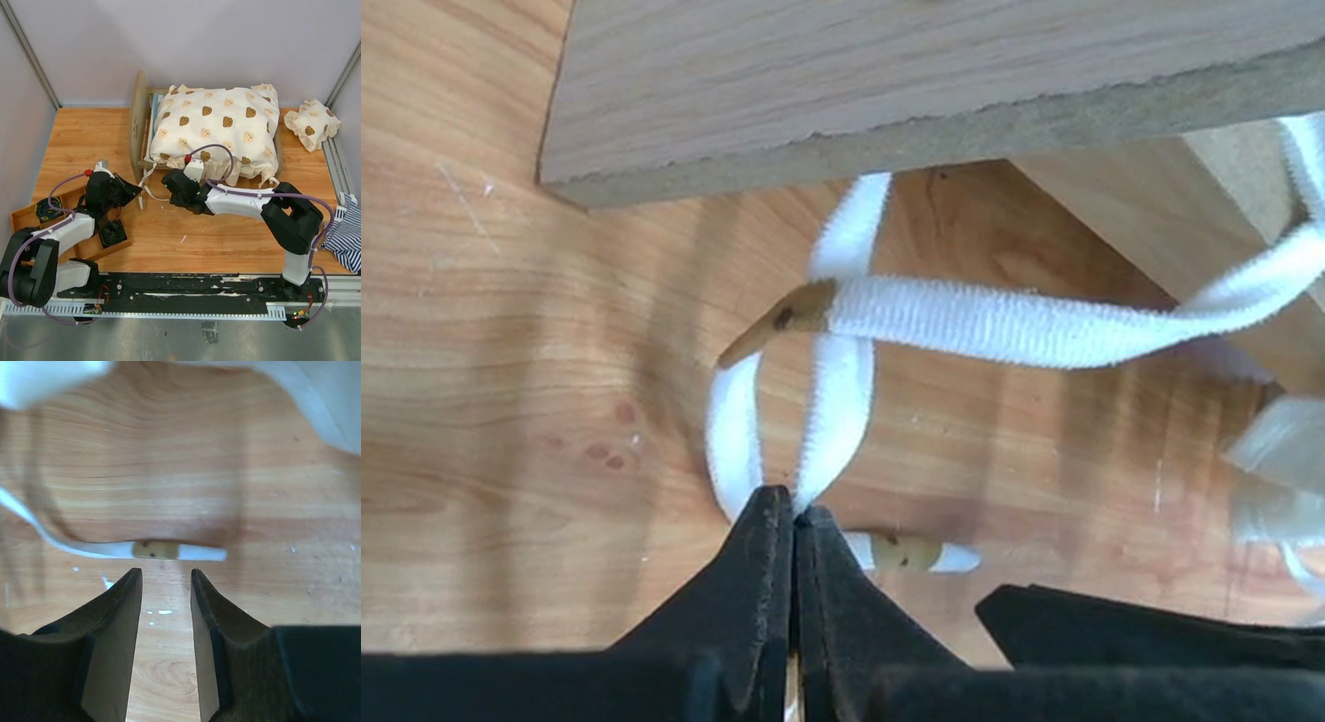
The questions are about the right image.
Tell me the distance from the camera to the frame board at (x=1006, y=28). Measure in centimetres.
10.5
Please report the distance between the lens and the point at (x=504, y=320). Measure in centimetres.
17.2
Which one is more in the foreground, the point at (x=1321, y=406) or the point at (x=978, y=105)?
point at (x=978, y=105)
